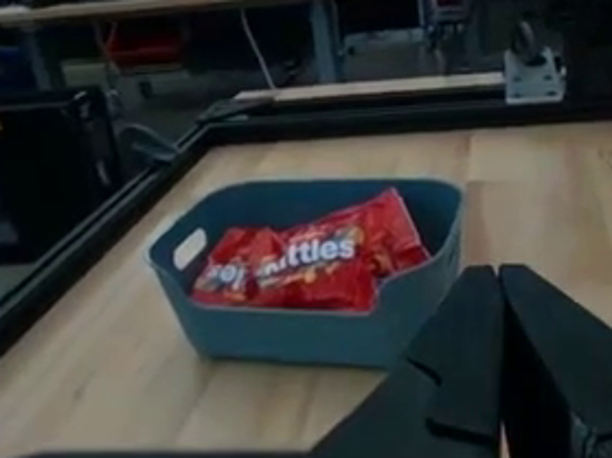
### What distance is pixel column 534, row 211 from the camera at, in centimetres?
Around 46.4 cm

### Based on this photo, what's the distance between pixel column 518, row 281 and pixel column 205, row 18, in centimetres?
Around 293.6 cm

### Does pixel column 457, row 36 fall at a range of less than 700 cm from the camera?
Yes

